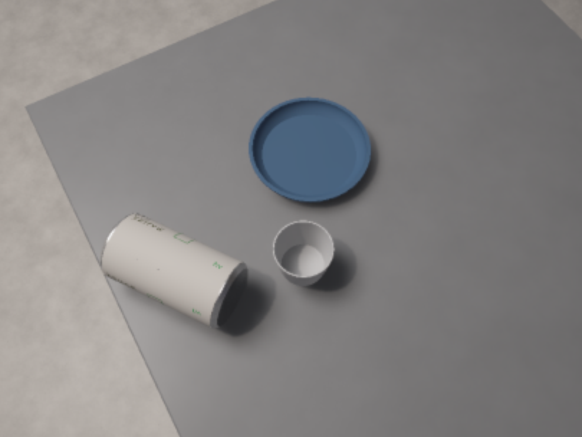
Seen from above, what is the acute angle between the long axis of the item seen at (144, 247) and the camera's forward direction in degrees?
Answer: 63 deg
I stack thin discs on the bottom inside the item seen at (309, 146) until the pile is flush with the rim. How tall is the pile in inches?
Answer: 0.5 inches
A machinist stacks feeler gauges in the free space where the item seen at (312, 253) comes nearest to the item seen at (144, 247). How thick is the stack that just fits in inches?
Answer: 1.1 inches
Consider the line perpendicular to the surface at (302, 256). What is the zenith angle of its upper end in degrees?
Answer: 0 deg
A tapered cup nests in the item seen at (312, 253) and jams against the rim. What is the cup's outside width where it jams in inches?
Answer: 2.1 inches
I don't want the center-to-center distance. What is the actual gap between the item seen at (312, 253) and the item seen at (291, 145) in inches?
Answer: 1.5 inches
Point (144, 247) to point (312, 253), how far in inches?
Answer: 6.5 inches
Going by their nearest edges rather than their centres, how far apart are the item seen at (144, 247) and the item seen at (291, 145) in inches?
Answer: 3.5 inches
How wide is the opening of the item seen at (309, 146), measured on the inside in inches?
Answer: 4.8 inches
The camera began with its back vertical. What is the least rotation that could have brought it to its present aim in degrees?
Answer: 64 deg
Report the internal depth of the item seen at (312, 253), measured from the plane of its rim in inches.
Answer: 1.6 inches
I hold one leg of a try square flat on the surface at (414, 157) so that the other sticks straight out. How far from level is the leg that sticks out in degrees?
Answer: 90 deg
